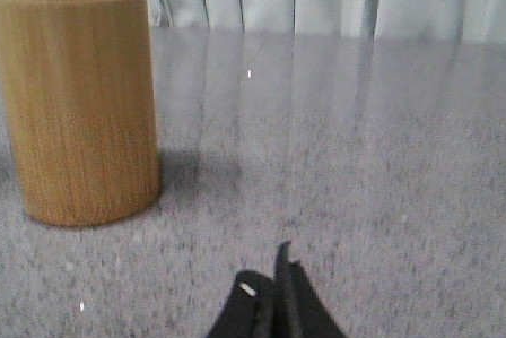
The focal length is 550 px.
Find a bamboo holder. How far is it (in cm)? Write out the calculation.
Position in the image: (69, 36)
Edge pixels: (5, 107), (152, 93)
Apparent size = √((152 − 5)² + (107 − 93)²) = 148 px
True size ≈ 7.5 cm
Distance from the camera = focal length × true size / apparent size = 550 × 7.5 / 148 = 27.9 cm
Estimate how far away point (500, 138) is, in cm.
43.8
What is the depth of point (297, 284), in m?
0.103
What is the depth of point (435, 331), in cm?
24.3
